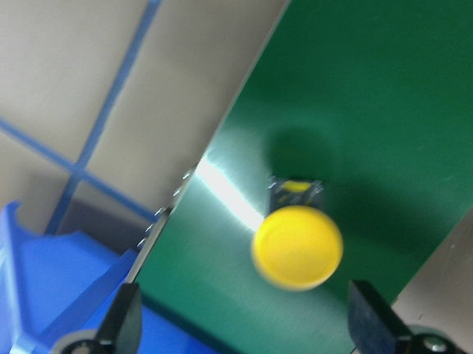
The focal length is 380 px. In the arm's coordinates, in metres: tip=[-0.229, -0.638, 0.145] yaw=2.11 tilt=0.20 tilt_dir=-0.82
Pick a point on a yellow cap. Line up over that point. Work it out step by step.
Yellow cap: pixel (296, 249)
Where the gripper would land: (259, 227)
Error right in the image ≈ 0.024 m
Error up in the image ≈ 0.004 m
Image right, in the arm's axes = (cos(yaw), sin(yaw)) = (cos(2.11), sin(2.11)) = (-0.513, 0.858)
Image up, in the arm's axes = (-sin(yaw), cos(yaw)) = (-0.858, -0.513)
Move = error right × image right + error up × image up = 0.024 × (-0.513, 0.858) + 0.004 × (-0.858, -0.513) = (-0.016, 0.019) m
Target = tip + move = (-0.229, -0.638) + (-0.016, 0.019) = (-0.245, -0.619) m
Distance to move = √((-0.016)² + 0.019²) = 0.025 m
Lined up before the move (within 0.02 m)? 0.025 ≥ 0.02, so no
